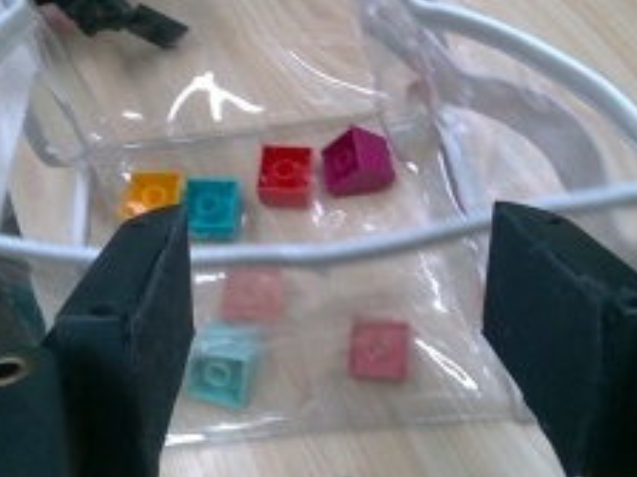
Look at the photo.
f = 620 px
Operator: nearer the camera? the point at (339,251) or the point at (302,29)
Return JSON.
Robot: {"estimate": "point at (339,251)"}
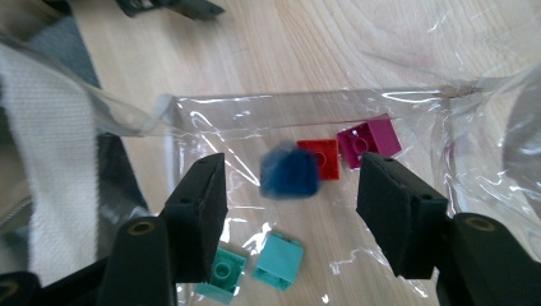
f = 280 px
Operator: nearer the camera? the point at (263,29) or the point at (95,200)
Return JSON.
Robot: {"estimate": "point at (95,200)"}
